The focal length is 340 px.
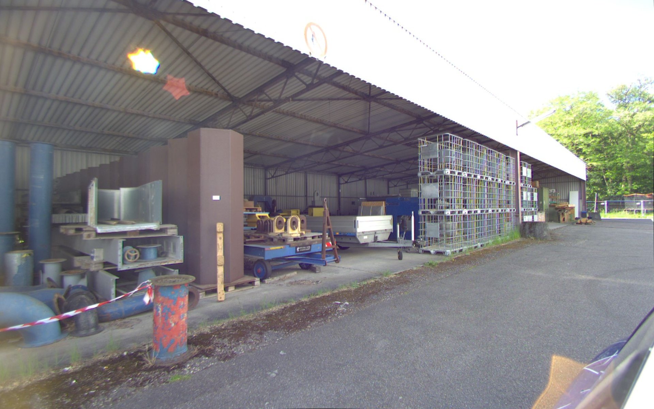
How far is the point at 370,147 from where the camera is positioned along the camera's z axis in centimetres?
2049

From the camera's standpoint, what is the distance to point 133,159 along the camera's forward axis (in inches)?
331

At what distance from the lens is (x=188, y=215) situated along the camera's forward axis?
586cm

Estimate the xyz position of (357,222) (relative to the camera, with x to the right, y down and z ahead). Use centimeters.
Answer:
(92, 55, 899)

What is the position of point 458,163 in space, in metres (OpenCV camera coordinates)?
(4.08, -1.07, 10.15)

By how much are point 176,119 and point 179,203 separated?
7587mm

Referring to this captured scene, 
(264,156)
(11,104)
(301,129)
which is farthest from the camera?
(264,156)

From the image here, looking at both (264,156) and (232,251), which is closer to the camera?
(232,251)

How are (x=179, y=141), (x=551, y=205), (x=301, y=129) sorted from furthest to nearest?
(x=551, y=205) > (x=301, y=129) > (x=179, y=141)

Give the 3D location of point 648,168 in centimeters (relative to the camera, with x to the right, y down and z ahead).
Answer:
(4604, -439, 4774)

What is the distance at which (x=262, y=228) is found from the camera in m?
7.79

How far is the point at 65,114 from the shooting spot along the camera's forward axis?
11.5 m

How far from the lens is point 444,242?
1144 cm

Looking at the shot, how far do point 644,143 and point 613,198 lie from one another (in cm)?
1313

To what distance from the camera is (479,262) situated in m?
8.75

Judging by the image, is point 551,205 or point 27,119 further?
point 551,205

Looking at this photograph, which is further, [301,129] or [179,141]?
[301,129]

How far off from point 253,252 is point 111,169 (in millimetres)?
5436

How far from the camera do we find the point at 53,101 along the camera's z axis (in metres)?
10.6

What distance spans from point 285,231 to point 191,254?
1.98 metres

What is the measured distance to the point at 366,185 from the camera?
30831mm

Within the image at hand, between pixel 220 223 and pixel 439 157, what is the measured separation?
26.3 feet

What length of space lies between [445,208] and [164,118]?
10372 millimetres
